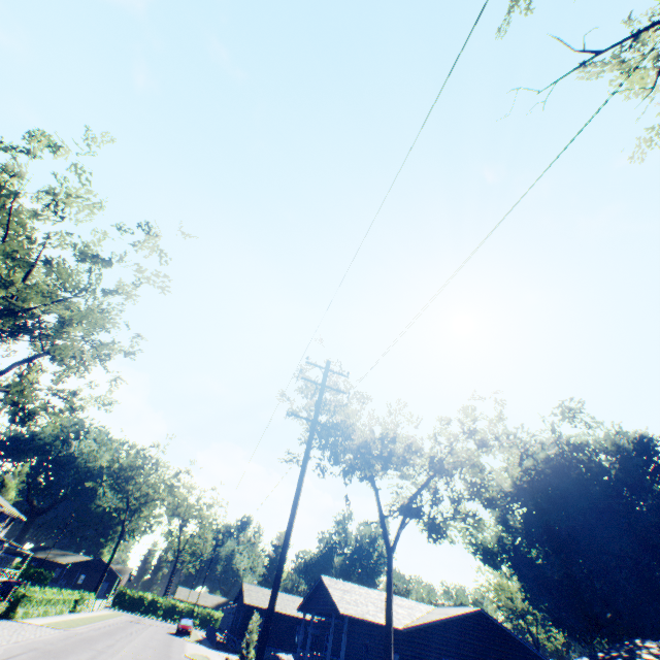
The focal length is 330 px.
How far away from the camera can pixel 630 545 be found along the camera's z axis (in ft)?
104

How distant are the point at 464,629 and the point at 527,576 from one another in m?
13.1

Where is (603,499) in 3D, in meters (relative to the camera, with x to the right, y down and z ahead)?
(26.38, 16.35, 31.80)

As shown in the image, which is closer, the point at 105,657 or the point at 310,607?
the point at 105,657

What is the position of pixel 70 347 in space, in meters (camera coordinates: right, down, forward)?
(-14.81, 0.97, 18.84)

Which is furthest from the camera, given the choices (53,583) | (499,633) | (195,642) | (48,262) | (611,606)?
(53,583)

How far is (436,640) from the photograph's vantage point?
2242 centimetres

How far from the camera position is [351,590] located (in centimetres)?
2548

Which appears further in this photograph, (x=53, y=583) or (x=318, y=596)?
(x=53, y=583)

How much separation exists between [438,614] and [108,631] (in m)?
29.1

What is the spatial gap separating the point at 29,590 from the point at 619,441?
179ft

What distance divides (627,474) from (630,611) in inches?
462

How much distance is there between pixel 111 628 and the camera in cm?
3225

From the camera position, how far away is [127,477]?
53.5 m

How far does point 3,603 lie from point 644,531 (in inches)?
2363

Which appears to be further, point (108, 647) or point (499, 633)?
point (499, 633)

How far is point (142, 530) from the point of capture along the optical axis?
189 ft

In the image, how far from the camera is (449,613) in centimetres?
2408

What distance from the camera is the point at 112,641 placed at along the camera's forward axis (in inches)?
975

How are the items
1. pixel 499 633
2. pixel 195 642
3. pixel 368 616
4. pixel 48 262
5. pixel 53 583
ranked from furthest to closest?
pixel 53 583
pixel 195 642
pixel 499 633
pixel 368 616
pixel 48 262

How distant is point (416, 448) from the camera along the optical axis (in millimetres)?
22031

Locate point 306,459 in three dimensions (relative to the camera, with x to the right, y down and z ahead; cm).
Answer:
(-83, 465, 1186)

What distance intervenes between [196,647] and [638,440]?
50695 millimetres
